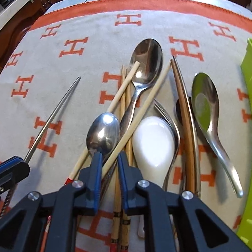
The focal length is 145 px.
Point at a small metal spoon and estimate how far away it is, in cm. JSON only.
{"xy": [104, 133], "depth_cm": 13.5}
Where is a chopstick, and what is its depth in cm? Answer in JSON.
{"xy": [52, 119], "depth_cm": 16.6}
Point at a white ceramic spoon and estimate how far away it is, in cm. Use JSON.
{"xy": [154, 142], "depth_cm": 11.8}
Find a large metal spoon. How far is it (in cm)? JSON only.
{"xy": [146, 57], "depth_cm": 14.9}
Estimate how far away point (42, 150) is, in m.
0.160
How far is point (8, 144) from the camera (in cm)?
17.9
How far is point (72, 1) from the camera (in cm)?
32.0
